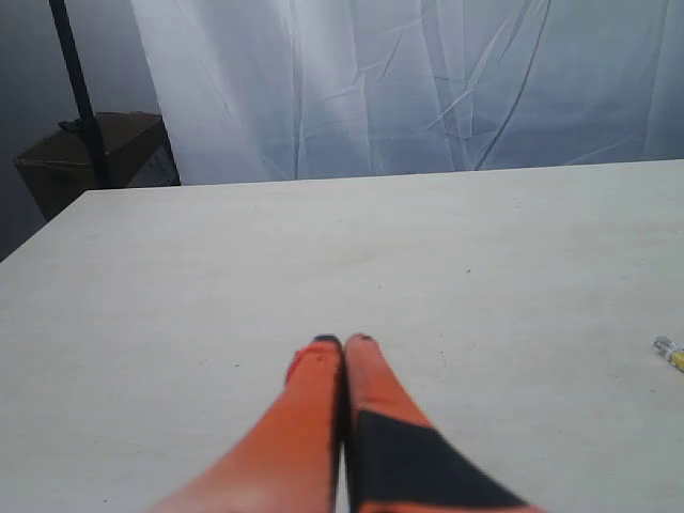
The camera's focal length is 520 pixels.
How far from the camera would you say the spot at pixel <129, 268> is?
~55.1 centimeters.
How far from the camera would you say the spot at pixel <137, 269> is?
~54.7 centimeters.
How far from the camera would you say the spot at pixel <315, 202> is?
~65.5 centimeters.
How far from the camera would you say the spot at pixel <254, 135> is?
~81.9 centimeters.
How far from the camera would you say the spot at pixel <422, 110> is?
~79.1 centimeters.
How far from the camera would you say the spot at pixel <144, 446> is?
~35.0 centimeters.
